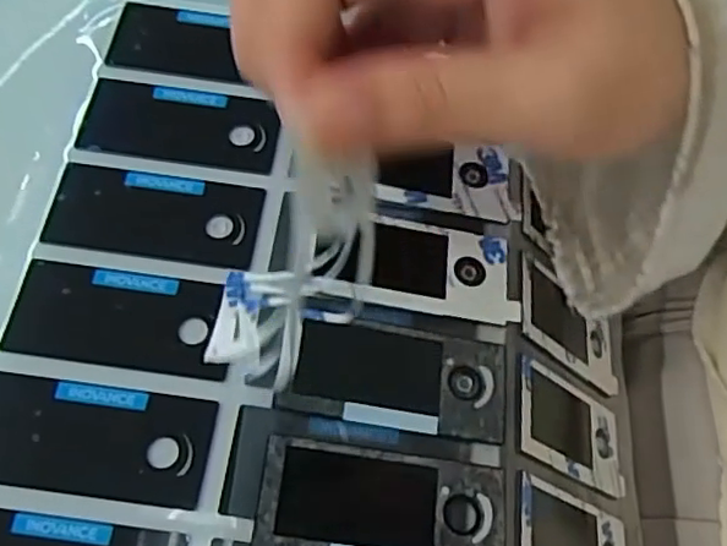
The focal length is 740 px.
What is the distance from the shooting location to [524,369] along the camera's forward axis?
0.669 ft

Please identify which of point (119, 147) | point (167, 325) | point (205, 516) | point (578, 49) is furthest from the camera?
point (119, 147)

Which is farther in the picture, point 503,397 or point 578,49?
point 503,397

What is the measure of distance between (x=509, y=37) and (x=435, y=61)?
1.7cm

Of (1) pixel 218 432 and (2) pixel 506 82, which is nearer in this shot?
(2) pixel 506 82

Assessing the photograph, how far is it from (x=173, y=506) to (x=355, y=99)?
105mm

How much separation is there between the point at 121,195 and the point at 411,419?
10.7cm

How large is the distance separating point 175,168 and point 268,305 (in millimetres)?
58

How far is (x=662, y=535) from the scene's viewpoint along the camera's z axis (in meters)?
0.274

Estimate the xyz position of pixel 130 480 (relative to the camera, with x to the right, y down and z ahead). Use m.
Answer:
(-0.057, 0.051, 0.181)

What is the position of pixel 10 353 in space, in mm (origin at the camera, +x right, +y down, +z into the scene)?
(-92, 21, 193)

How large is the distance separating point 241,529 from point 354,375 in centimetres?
4.6

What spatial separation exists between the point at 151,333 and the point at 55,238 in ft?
0.133

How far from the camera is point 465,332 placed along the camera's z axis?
0.200 meters

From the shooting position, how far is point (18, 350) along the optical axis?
0.194 meters

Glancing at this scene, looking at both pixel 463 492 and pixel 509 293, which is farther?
pixel 509 293

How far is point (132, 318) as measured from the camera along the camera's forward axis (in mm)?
200

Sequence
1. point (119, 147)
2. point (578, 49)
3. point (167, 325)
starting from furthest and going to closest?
point (119, 147), point (167, 325), point (578, 49)

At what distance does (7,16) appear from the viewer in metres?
0.247

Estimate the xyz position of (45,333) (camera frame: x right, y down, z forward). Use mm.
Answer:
(-84, 16, 196)

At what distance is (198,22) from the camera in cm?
24.8

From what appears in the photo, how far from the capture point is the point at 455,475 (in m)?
0.182

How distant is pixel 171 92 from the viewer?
0.769 feet
